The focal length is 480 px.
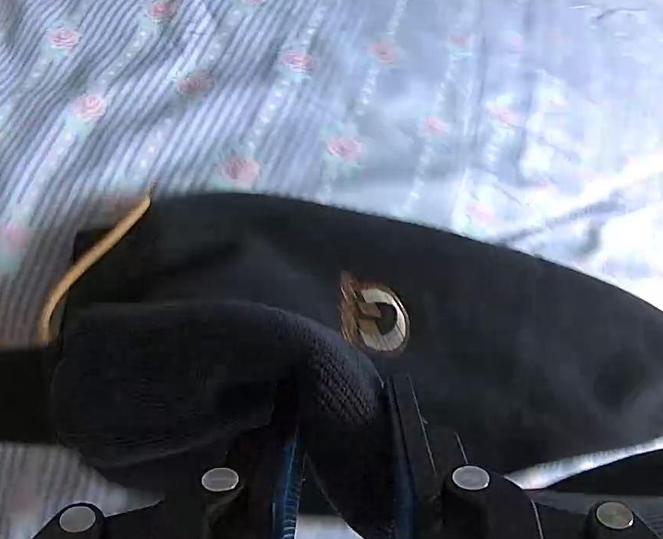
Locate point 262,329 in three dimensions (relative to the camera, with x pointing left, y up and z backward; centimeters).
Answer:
(1.6, -1.4, -11.1)

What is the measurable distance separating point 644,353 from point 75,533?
401mm

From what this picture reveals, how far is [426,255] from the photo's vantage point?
27.8cm

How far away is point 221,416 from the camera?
0.118m

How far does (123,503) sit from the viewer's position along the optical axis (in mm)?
218

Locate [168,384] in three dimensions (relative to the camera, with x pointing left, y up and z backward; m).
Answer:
(0.043, -0.030, -0.118)

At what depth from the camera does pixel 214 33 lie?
0.286 metres

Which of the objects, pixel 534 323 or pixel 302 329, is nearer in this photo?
pixel 302 329

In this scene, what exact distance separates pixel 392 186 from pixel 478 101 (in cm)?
11.4

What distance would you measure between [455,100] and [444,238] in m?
0.122

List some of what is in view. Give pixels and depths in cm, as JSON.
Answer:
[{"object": "blue striped floral bedsheet", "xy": [350, 17], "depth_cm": 32.1}]

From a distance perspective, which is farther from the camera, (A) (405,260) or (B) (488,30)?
(B) (488,30)

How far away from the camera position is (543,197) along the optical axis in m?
0.346

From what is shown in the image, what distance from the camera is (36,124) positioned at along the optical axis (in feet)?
0.788

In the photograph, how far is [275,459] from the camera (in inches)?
3.41

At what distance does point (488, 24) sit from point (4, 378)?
44.5 cm

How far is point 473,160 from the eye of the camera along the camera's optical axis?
1.079 ft

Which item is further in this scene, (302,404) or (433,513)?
(302,404)
